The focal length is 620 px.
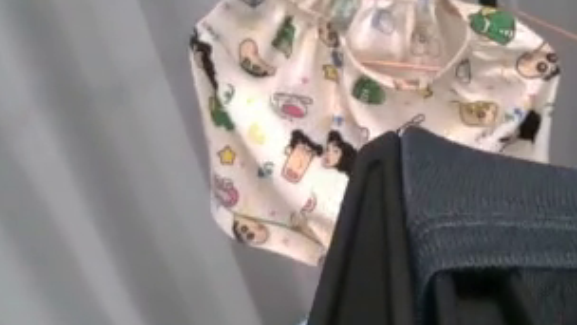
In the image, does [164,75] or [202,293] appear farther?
[202,293]

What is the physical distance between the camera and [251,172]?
2.515 feet

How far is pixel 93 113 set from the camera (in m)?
1.187

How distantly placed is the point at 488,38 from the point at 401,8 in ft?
0.312

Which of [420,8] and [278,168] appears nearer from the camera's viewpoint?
[420,8]

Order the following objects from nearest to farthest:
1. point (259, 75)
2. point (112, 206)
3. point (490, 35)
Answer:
point (490, 35), point (259, 75), point (112, 206)

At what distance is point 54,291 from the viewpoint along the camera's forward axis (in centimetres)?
129.5

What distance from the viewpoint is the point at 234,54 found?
0.707 m

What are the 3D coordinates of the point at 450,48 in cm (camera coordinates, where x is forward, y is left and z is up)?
(58.5, -15.7, 10.9)

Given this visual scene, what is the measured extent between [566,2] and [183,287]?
113.5cm

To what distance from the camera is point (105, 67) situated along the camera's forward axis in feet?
3.818

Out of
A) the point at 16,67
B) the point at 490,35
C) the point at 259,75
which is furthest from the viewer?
the point at 16,67

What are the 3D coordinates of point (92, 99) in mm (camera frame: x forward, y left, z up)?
(1176, 358, 114)

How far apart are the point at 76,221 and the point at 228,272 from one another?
352 mm

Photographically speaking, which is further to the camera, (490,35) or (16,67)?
(16,67)

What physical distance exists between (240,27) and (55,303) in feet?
2.828

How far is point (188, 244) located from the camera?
1363mm

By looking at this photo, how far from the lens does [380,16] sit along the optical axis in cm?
61.6

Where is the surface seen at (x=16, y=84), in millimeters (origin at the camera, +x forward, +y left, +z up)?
(1119, 468, 134)

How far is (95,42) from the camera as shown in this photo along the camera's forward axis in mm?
1140

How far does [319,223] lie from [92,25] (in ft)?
2.069

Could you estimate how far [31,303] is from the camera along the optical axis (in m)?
1.285

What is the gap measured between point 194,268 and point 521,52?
0.997 meters
